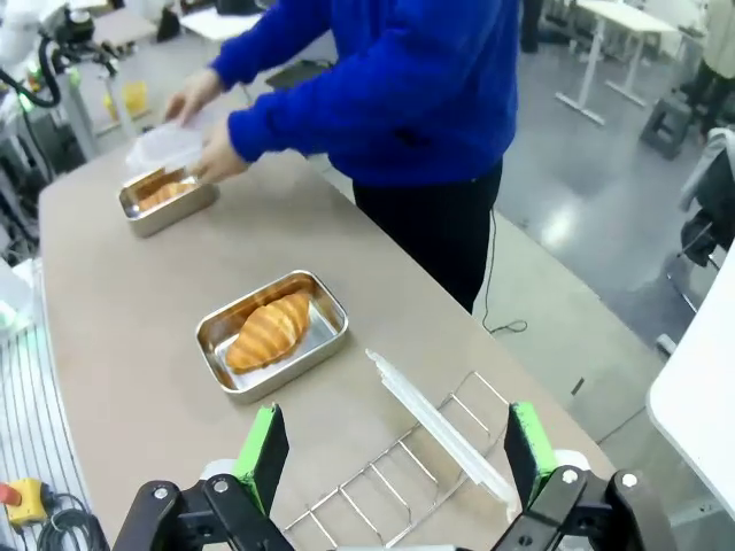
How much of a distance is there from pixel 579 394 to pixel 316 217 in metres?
1.247

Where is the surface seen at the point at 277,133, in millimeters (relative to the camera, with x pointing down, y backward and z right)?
(-214, -552, -127)

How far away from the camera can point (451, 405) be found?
51.0 centimetres

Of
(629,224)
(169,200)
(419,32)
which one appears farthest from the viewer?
(629,224)

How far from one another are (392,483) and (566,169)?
236.5 centimetres

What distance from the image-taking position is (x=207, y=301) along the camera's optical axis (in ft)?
2.010

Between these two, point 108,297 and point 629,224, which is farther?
point 629,224

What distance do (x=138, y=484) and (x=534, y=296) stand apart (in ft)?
5.328

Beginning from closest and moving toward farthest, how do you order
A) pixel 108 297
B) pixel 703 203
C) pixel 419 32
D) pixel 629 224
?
pixel 419 32 < pixel 108 297 < pixel 703 203 < pixel 629 224

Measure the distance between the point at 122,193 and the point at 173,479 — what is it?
0.552 metres

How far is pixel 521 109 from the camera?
8.907 feet

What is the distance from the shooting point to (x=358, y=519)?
0.423 m

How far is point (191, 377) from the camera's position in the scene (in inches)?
21.06

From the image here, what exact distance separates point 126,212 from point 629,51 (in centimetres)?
518.3

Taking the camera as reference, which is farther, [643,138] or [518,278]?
[643,138]

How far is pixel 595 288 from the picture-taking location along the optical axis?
1715 millimetres

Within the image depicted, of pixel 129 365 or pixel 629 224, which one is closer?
pixel 129 365

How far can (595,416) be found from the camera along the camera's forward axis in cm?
134.5

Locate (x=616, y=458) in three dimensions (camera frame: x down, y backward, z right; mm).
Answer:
(627, -1231, 900)

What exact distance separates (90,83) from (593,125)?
4.262 m

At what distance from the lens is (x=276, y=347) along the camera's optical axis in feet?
1.754

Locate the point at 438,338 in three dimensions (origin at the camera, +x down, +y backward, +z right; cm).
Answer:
(7.3, -57.2, 9.8)

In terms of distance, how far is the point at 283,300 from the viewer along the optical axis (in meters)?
0.567
